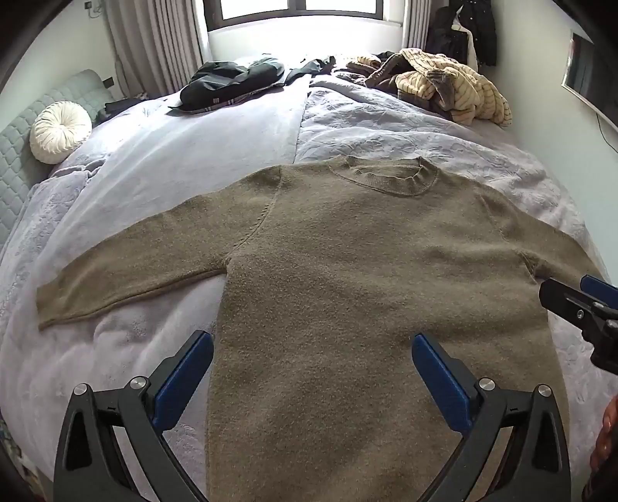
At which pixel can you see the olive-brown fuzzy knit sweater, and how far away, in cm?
(347, 278), 24.2 cm

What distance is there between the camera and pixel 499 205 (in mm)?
295

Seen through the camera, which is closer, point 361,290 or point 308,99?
point 361,290

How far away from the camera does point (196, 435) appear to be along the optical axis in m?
0.156

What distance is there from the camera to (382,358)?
0.196 meters

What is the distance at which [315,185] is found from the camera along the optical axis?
1.073 ft

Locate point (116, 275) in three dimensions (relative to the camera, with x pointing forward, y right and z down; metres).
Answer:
(0.241, -0.262, 0.016)

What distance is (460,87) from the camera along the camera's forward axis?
1.309 feet

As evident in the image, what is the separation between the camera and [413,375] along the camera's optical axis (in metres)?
0.184

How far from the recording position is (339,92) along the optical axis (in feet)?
1.820

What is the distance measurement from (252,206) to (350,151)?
0.198 meters

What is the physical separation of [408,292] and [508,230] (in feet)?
0.736

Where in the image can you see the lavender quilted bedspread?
(386, 128)

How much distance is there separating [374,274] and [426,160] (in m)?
0.237

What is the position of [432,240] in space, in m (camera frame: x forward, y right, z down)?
(0.270, 0.151, -0.028)

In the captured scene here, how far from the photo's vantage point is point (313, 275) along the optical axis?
0.800ft

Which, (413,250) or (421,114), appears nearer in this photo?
(413,250)

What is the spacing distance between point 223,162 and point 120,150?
0.427 meters

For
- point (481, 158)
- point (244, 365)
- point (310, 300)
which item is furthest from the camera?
point (481, 158)
